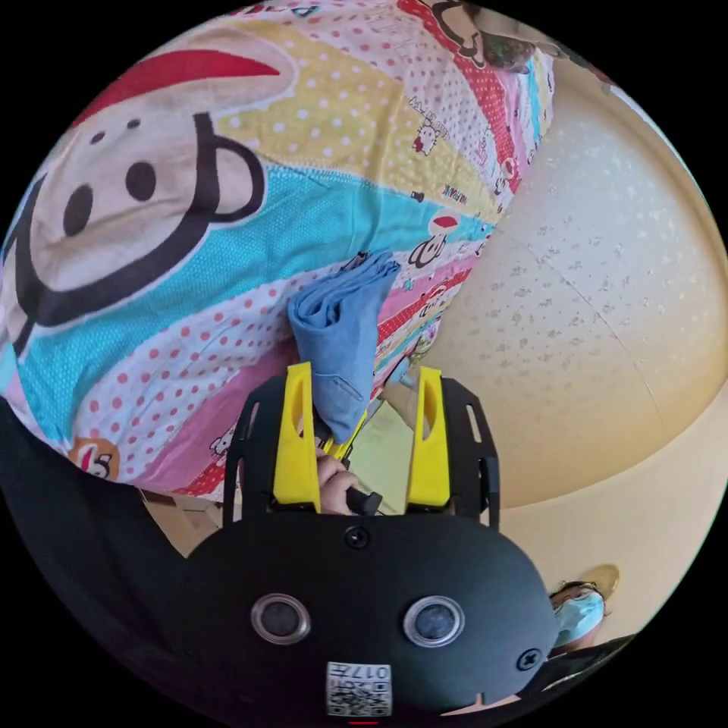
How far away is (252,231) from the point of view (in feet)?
0.389

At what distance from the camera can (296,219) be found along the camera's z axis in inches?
5.53

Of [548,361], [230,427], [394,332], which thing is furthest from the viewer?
[548,361]

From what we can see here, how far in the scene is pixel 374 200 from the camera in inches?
7.48

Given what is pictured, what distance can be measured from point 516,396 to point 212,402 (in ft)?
5.603

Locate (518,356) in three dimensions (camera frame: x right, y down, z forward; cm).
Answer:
(97.6, -9.0, 120.6)

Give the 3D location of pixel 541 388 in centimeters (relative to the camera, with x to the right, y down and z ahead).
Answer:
(118.4, 12.4, 119.6)

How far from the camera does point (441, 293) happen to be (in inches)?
36.55

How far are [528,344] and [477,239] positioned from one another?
75.9cm

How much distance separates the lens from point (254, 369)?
0.236m

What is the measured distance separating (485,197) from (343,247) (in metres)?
0.596

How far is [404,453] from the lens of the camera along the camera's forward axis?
215.7 centimetres

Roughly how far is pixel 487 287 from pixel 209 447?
1.402 metres

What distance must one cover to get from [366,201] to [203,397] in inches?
10.29

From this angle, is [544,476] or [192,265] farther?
[544,476]

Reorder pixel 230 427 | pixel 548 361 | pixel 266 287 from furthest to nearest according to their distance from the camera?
pixel 548 361 → pixel 230 427 → pixel 266 287

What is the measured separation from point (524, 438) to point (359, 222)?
1.964 m

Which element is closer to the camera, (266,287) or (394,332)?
(266,287)

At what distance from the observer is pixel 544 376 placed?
3.757 ft

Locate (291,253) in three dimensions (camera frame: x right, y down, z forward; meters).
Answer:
(-0.068, -0.103, 0.165)

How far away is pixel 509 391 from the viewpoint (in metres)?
1.368

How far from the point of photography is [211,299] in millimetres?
128

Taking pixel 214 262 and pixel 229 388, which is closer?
pixel 214 262
